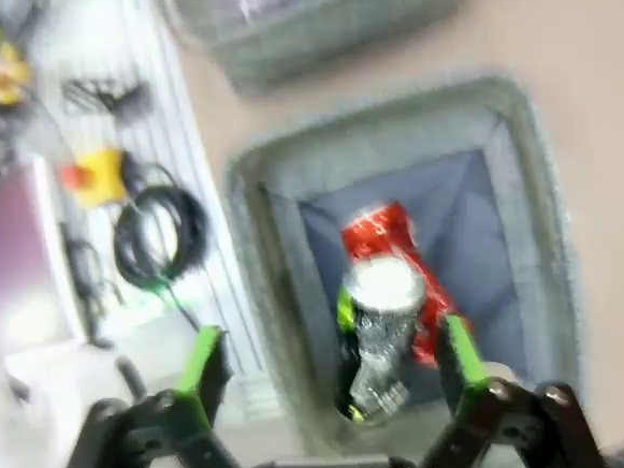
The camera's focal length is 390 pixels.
Compared with the surface at (x=604, y=417), is the surface at (x=52, y=188) closer to the camera? Yes or no?
Answer:
No.
Using depth, how far is the surface at (x=604, y=417) from the surface at (x=46, y=215)? Answer in a sentence.
Answer:
Measured in 3D, the distance from the surface at (x=604, y=417) to the surface at (x=46, y=215) is 80.5 centimetres.
Give me the range from the camera to the surface at (x=353, y=236). Answer in a sentence.
Answer:
Judging by eye, the surface at (x=353, y=236) is 28.0 centimetres from the camera.
Please report the distance between the lens and the surface at (x=131, y=414). Answer in a sentence.
Answer:
The surface at (x=131, y=414) has a depth from the camera of 9.2 centimetres.
Can you tell how far the surface at (x=46, y=215) is from the camera? Answer in a sentence.
Answer:
The surface at (x=46, y=215) appears at a camera distance of 55.3 centimetres.
Checking: how far is the surface at (x=19, y=382) from my camera right now? Answer in a sentence.
Answer:
From the viewpoint of this photo, the surface at (x=19, y=382) is 54.4 centimetres away.
what depth is the surface at (x=445, y=150) at
Answer in a sentence.
Answer:
From the viewpoint of this photo, the surface at (x=445, y=150) is 29.9 centimetres away.
I'd like to know the distance between the surface at (x=19, y=382) and the surface at (x=445, y=150). Answer in a sentence.
Answer:
The actual distance between the surface at (x=19, y=382) and the surface at (x=445, y=150) is close to 77.0 centimetres.
